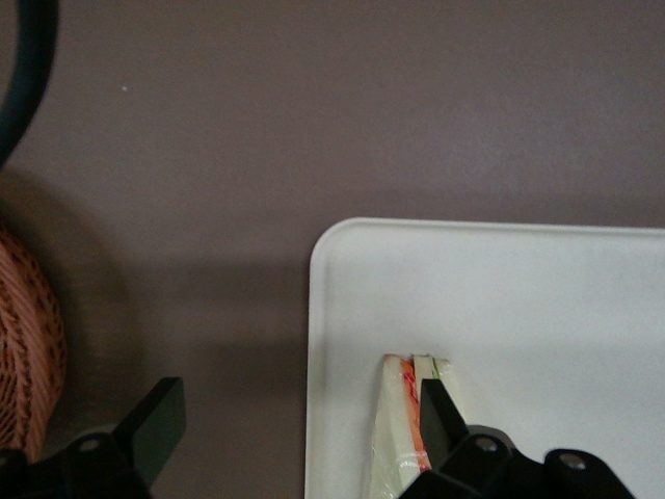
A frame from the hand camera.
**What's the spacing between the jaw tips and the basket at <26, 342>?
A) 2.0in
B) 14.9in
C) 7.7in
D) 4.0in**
C) 7.7in

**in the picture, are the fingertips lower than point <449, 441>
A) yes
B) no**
B) no

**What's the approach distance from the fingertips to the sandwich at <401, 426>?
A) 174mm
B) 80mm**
B) 80mm

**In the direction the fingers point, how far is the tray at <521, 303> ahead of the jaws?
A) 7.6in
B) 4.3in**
B) 4.3in

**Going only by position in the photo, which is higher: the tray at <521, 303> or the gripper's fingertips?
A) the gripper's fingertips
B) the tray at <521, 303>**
B) the tray at <521, 303>

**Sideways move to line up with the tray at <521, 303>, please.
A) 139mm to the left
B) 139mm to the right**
B) 139mm to the right

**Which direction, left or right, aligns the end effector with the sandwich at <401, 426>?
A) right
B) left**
A) right

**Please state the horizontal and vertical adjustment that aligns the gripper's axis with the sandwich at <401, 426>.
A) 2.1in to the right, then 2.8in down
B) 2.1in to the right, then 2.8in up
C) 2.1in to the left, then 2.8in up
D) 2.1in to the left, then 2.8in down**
A) 2.1in to the right, then 2.8in down

